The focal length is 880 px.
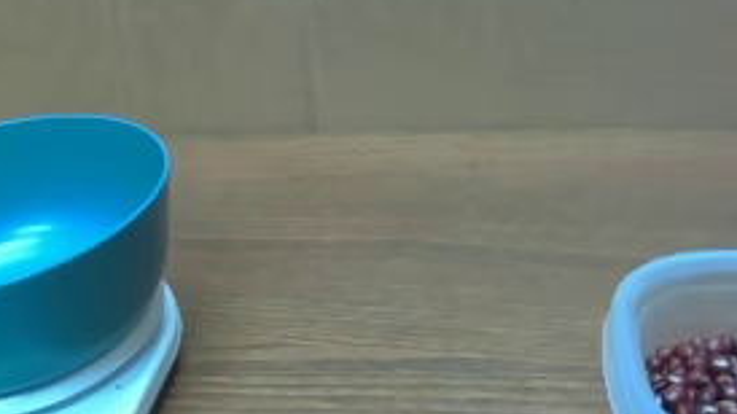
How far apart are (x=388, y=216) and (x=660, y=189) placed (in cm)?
15.5

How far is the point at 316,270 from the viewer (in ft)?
1.594

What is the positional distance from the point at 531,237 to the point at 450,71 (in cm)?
16.4

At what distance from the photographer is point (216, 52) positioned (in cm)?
64.1

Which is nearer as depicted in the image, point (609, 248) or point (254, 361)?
point (254, 361)

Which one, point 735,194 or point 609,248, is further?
point 735,194

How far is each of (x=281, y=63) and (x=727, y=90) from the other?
0.291 m

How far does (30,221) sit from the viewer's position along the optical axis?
1.444 ft

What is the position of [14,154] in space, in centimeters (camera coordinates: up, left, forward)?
(2.7, 18.4, 43.2)

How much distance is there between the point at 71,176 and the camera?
437 millimetres

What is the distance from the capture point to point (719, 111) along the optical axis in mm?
611

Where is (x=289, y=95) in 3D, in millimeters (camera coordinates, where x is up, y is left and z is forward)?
(83, 60, 649)

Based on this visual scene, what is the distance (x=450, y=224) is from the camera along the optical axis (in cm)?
52.3

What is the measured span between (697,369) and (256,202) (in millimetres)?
301

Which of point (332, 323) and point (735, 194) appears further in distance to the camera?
point (735, 194)

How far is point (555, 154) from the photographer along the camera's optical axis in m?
0.593

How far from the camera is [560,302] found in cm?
45.1

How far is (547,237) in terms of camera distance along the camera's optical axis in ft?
1.657

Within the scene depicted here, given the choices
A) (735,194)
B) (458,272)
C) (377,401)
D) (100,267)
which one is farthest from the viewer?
(735,194)

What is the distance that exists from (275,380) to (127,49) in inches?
13.63

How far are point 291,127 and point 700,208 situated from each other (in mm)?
281

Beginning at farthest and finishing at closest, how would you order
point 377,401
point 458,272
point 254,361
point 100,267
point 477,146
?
point 477,146 → point 458,272 → point 254,361 → point 377,401 → point 100,267

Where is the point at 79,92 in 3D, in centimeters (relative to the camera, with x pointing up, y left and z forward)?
(9.2, 23.2, 67.3)
